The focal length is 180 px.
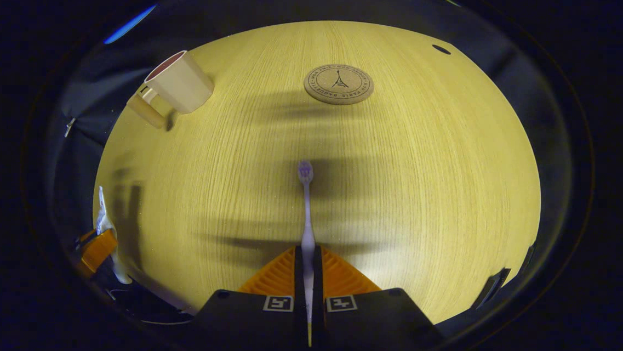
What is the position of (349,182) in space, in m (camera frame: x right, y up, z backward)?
(0.034, -0.007, -0.158)

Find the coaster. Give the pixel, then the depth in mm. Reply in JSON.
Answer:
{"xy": [339, 84], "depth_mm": 195}

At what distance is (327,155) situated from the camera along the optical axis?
6.59 inches

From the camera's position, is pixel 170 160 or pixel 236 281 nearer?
pixel 236 281

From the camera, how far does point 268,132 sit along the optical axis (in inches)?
7.14

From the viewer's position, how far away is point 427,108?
17.8 cm

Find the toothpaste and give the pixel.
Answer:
(102,220)

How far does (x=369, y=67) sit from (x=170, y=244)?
388 millimetres

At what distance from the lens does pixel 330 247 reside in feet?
0.464

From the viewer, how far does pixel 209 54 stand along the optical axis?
281 mm

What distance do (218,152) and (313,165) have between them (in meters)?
0.110

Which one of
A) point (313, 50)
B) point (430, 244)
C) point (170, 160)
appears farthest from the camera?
point (313, 50)

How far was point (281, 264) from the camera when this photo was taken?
11.0 centimetres

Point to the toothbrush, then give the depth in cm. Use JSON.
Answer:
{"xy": [306, 213], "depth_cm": 15.0}

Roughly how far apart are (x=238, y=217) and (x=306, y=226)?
2.63 inches

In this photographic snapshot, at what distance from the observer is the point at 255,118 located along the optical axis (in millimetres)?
189

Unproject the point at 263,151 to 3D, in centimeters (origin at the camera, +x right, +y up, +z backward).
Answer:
(-4.9, 2.8, -17.5)

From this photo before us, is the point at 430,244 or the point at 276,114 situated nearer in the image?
the point at 430,244

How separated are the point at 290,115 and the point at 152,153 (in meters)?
0.234

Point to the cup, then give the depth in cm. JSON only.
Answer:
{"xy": [176, 89], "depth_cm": 15.4}

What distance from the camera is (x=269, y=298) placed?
0.063 m
